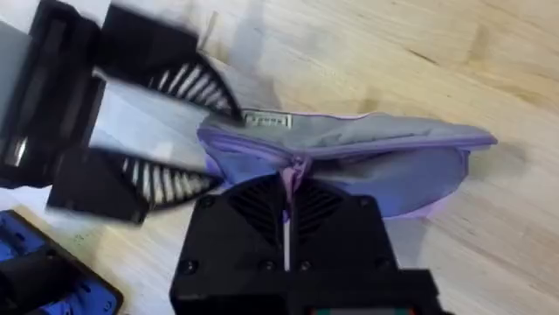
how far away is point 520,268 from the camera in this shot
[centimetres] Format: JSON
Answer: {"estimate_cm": 27.8}
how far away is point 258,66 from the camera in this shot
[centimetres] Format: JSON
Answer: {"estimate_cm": 33.9}
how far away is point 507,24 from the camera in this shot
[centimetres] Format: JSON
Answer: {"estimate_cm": 28.6}
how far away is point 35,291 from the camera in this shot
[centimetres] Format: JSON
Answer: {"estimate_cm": 33.5}
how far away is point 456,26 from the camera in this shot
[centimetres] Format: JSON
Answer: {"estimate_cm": 29.6}
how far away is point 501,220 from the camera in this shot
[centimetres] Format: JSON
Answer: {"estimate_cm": 28.3}
